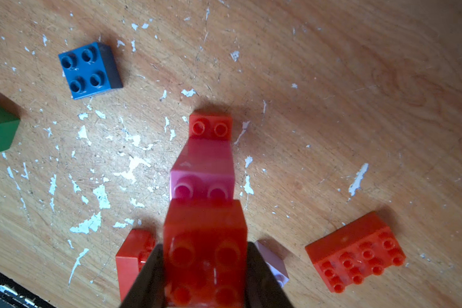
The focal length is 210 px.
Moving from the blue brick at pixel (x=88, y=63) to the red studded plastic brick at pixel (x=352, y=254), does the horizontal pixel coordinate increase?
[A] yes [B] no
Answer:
[A]
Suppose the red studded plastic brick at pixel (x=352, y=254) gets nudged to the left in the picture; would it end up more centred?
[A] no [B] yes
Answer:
[B]
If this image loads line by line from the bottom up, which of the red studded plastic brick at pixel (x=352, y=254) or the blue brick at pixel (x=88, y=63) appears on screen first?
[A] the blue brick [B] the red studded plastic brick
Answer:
[B]
